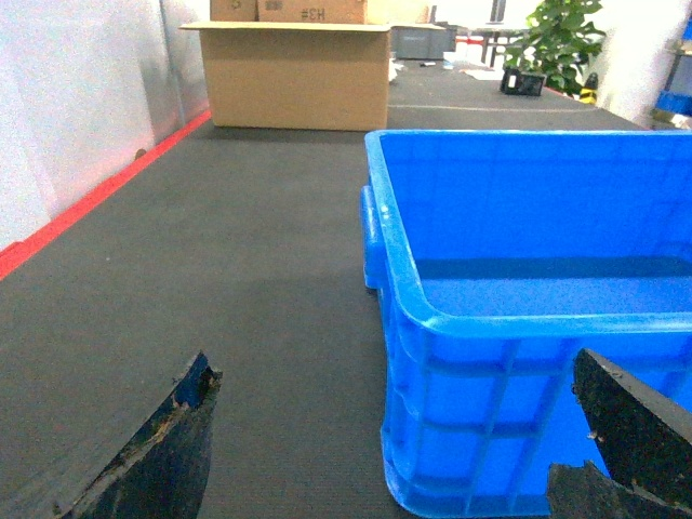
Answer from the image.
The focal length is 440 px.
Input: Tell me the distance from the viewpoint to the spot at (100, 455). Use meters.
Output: roughly 0.071 m
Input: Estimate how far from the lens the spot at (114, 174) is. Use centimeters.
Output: roughly 86.8 cm
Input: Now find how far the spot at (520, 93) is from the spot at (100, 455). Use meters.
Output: roughly 1.887 m
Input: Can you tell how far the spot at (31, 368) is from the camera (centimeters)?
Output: roughly 40.1 cm
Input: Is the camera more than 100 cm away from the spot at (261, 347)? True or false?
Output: false
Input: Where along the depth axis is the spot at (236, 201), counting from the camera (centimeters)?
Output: roughly 74.2 cm
